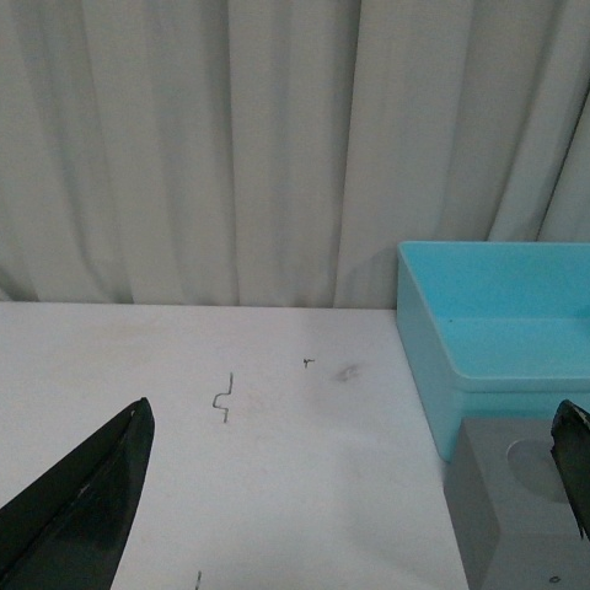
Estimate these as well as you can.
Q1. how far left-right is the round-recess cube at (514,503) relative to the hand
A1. Probably 4.7 in to the right.

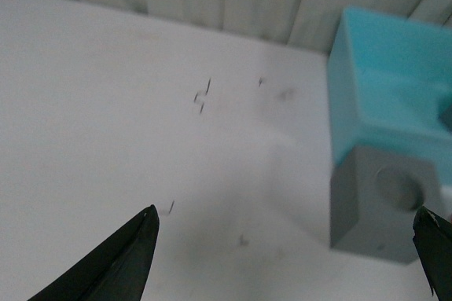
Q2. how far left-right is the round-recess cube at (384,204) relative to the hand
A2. Probably 4.7 in to the right.

